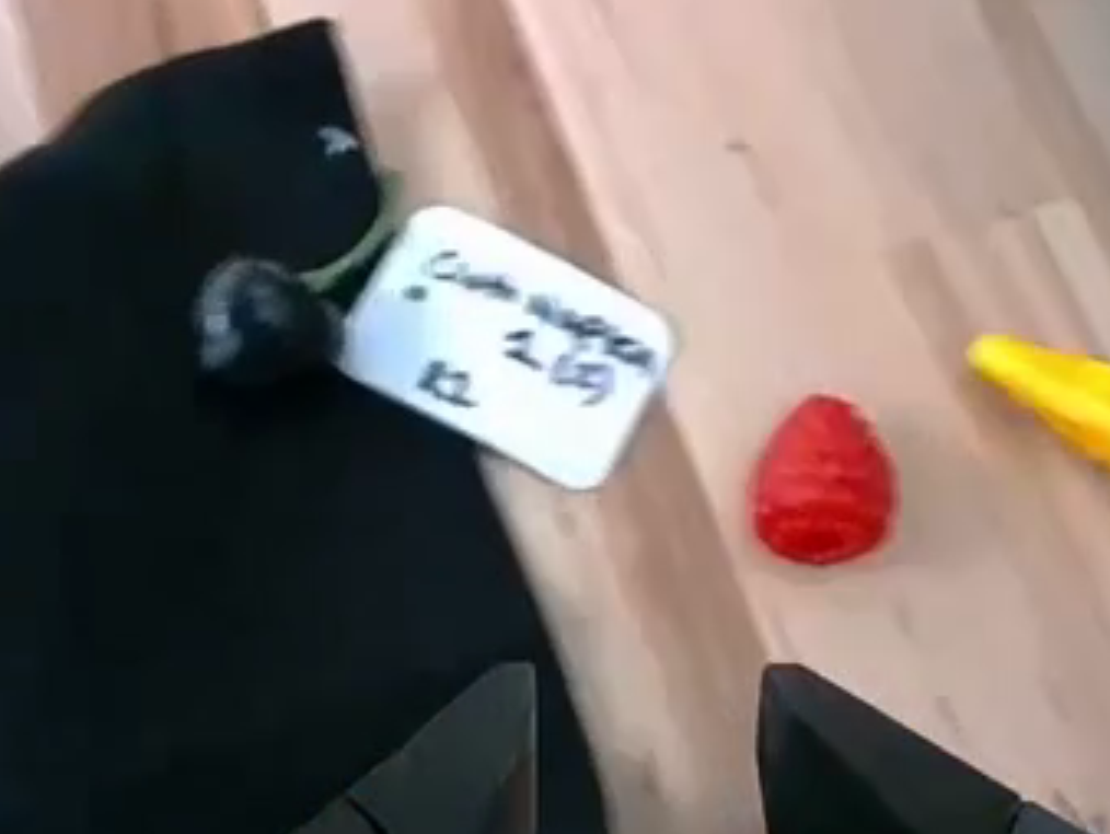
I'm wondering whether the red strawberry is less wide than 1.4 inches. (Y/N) Y
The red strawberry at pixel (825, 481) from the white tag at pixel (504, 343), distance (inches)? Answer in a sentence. Taking depth into account, the red strawberry and the white tag are 2 inches apart.
